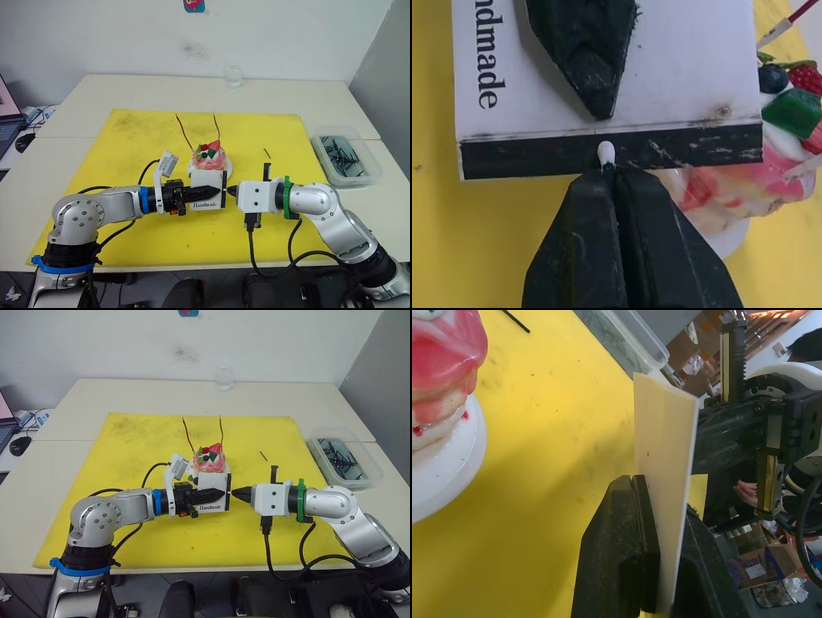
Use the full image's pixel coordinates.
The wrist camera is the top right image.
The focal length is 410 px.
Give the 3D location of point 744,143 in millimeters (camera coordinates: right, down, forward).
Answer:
(35, -3, 114)

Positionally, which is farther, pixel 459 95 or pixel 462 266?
pixel 462 266

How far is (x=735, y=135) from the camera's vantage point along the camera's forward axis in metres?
0.114

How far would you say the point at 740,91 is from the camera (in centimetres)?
11.3

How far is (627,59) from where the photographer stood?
111 mm

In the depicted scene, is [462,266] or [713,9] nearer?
[713,9]

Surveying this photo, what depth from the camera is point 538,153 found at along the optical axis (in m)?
0.114

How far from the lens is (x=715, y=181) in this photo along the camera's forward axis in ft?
0.619

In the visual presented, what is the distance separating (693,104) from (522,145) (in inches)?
1.92

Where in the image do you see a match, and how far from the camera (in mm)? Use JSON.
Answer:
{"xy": [606, 152], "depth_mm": 111}

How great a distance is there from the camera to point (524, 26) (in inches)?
4.41

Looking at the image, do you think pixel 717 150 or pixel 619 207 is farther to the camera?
pixel 717 150

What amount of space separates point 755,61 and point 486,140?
0.078 meters

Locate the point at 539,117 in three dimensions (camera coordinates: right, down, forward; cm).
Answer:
(-2.2, -1.1, 11.2)

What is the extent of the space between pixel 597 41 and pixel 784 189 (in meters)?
0.123

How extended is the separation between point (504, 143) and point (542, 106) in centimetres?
1.5

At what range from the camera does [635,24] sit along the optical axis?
0.110 meters

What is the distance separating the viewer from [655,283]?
0.208ft
